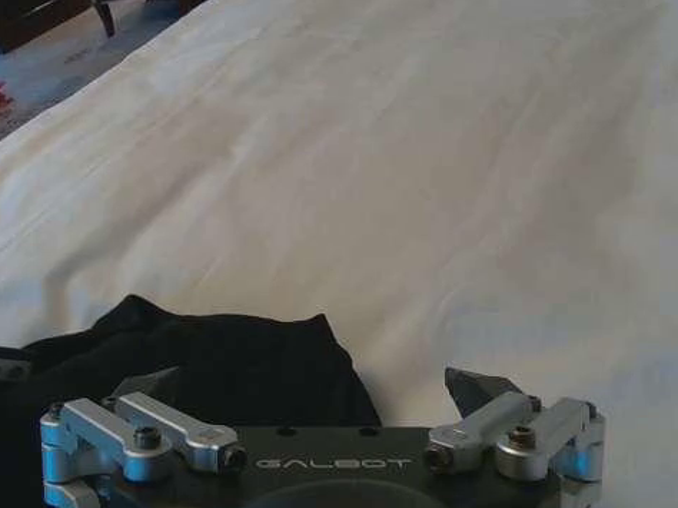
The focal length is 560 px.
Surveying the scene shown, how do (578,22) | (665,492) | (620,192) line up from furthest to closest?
(578,22) → (620,192) → (665,492)

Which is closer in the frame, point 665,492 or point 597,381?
point 665,492

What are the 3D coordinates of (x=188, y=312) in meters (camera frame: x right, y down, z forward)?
(-0.087, 0.034, 0.319)

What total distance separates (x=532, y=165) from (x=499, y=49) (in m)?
0.165

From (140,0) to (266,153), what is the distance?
14.436ft

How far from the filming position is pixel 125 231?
0.389m

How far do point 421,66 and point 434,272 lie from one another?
0.242 metres

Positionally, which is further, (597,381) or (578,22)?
(578,22)

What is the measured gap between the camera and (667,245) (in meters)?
0.270

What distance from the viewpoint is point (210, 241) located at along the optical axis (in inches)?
14.22

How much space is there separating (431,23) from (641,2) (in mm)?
170

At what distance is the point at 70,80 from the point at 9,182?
294.3cm

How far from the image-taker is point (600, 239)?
28.3 centimetres

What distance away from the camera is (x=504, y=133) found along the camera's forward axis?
1.207 feet

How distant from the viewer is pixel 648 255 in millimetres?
269

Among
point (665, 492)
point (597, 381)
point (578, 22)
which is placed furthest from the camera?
point (578, 22)

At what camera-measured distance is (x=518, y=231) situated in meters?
0.302

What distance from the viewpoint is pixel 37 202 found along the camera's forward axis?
0.455 m

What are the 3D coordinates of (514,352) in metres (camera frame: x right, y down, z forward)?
(0.076, 0.043, 0.251)

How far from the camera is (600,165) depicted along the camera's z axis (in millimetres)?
322

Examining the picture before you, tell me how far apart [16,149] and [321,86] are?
0.353 m

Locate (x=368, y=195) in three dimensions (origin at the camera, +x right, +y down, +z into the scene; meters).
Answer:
(0.018, -0.037, 0.356)

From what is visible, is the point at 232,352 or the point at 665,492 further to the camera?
the point at 232,352
